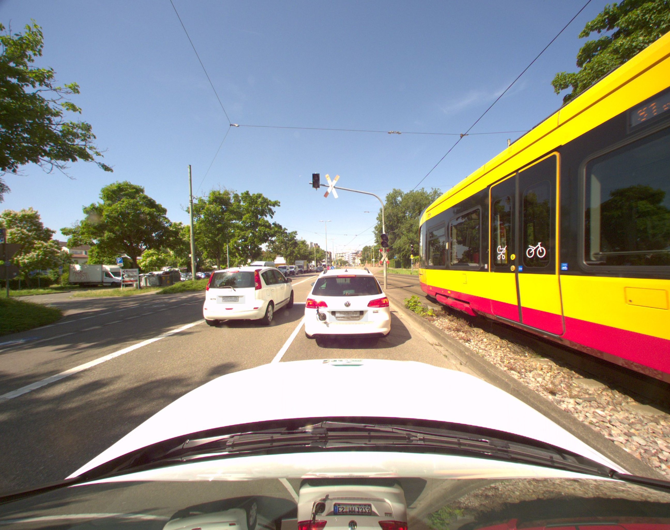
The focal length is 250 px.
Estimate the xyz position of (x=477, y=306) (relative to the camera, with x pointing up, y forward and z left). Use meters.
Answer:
(-0.88, 5.19, -2.86)

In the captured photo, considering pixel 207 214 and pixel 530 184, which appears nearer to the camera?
pixel 530 184

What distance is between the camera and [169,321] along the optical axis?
7.28 meters

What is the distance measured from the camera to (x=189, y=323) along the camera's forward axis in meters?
6.97

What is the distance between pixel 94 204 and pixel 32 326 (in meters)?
17.4

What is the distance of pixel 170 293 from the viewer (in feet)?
62.9

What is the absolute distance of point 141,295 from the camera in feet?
62.1

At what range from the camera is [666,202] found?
212cm

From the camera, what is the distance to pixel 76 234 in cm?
2050

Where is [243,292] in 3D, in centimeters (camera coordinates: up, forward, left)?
(-69, 607, 233)

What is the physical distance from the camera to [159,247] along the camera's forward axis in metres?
26.7

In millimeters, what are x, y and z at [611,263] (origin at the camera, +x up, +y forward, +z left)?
(-2, 2600, -2817)

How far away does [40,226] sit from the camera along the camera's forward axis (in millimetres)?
29720

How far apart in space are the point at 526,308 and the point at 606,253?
4.20ft

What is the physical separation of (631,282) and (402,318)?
195 inches

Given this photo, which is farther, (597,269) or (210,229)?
(210,229)

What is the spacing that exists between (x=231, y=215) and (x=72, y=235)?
12.2 meters

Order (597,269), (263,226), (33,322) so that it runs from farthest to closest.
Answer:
(263,226)
(33,322)
(597,269)

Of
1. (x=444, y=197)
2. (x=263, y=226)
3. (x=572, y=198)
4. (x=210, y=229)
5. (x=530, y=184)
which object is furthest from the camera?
(x=263, y=226)

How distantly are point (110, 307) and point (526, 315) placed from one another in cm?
1683

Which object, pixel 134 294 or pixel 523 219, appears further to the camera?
pixel 134 294

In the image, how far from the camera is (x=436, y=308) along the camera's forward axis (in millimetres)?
7634

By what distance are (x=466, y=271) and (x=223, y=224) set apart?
77.4ft
